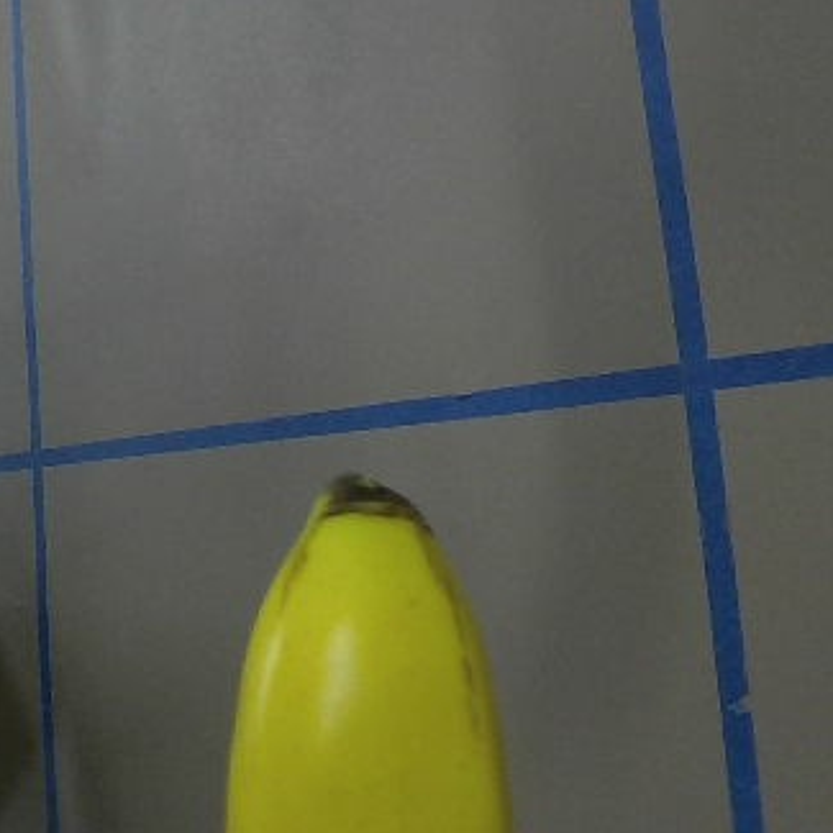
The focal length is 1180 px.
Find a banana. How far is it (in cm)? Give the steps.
Location: (365, 790)
Edges: (237, 717), (495, 717)
Apparent span = 495 - 237 = 258 px
True span ≈ 3.4 cm
Depth = focal length * true span / apparent span = 1180 * 3.4 / 258 = 15.6 cm
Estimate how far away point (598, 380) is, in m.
0.410
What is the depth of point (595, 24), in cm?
41.6
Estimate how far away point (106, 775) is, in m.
0.612
